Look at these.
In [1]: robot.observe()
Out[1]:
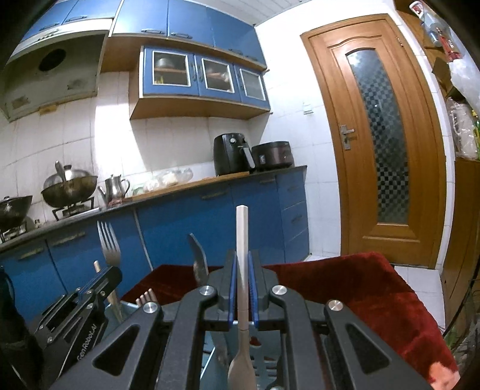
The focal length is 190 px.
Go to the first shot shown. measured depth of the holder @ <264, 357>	12 cm.
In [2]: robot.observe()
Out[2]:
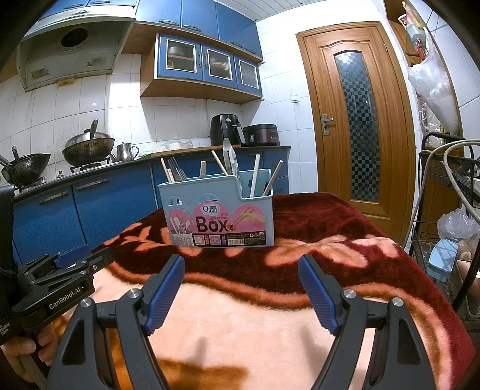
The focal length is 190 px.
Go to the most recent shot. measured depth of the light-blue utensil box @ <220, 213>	28 cm.
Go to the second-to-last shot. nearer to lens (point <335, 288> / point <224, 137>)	Point <335, 288>.
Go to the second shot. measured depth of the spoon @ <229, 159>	32 cm.
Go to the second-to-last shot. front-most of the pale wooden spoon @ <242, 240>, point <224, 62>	The pale wooden spoon @ <242, 240>.
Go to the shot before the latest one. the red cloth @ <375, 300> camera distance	20 cm.
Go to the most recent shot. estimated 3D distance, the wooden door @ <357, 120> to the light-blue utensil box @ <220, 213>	145 cm.
